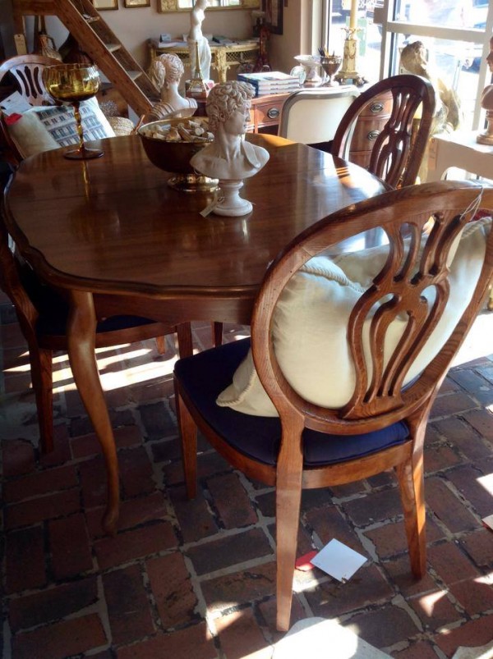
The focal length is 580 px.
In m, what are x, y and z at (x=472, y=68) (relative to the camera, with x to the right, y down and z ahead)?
(1.20, -1.39, 3.10)

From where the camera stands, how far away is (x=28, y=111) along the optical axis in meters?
2.61

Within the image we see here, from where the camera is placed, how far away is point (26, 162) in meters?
2.01

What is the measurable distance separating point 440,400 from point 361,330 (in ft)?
4.13

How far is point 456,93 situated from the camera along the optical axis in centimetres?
304

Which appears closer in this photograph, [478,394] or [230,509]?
[230,509]

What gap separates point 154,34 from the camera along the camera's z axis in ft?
18.0

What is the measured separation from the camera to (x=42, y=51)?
4.39m

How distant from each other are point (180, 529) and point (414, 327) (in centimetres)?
96

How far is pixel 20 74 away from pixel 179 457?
2.41 m

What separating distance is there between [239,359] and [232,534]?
519 millimetres

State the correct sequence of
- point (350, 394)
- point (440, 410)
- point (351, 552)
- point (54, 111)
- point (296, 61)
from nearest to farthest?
point (350, 394)
point (351, 552)
point (440, 410)
point (54, 111)
point (296, 61)

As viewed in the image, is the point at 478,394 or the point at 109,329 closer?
the point at 109,329

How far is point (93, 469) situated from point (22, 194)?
864 millimetres

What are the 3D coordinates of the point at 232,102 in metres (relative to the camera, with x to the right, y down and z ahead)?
(-0.03, -0.50, 1.28)

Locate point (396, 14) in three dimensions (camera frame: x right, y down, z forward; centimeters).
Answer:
(94, -199, 368)

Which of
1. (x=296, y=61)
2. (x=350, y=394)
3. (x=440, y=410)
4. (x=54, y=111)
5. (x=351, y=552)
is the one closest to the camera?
(x=350, y=394)

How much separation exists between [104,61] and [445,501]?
141 inches

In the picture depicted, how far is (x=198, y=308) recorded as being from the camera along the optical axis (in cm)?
119

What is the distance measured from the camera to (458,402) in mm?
2094

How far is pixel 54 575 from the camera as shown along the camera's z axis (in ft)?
4.92

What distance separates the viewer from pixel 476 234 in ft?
3.40
